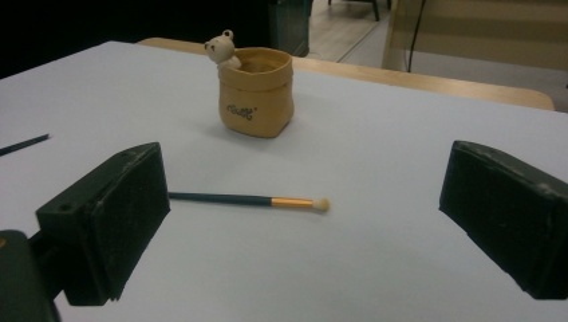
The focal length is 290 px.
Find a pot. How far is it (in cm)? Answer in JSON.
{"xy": [256, 94], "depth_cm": 28.8}
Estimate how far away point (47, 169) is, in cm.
30.3
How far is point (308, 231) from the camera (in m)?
0.23
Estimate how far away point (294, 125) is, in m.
0.34
